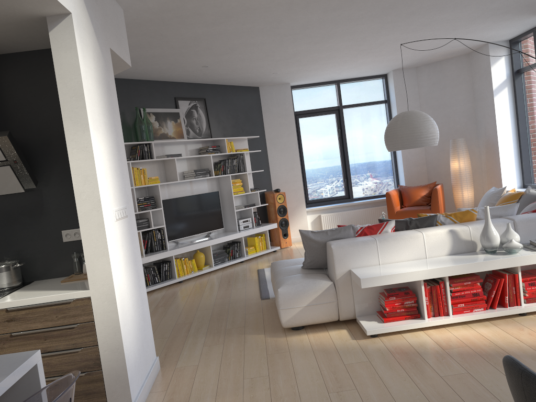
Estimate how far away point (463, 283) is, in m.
3.833
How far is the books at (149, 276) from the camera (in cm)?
642.4
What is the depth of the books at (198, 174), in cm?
731.0
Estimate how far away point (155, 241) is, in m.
6.631
